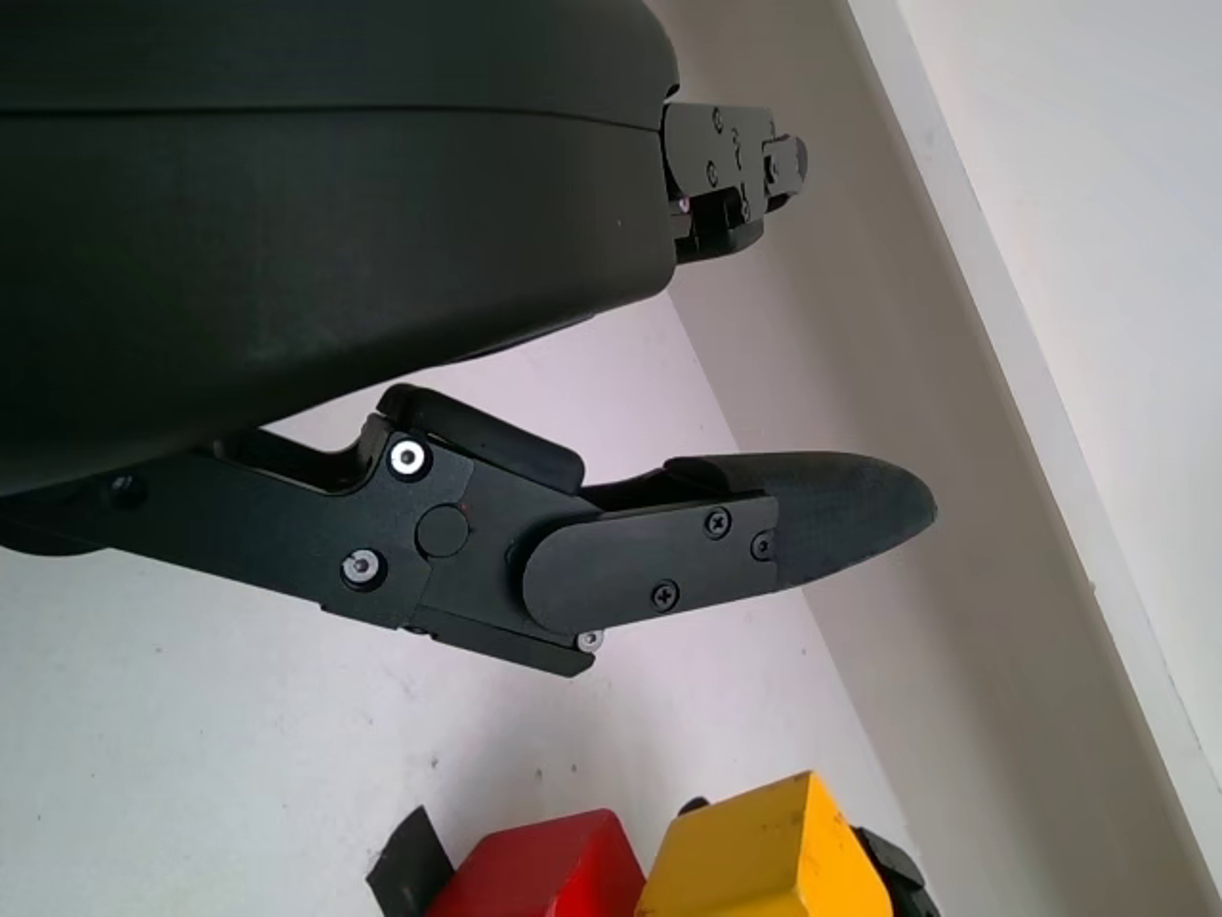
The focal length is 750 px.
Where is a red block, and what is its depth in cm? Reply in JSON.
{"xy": [566, 868], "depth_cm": 18.0}
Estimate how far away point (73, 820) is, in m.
0.131
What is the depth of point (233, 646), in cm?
16.5
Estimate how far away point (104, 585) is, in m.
0.146
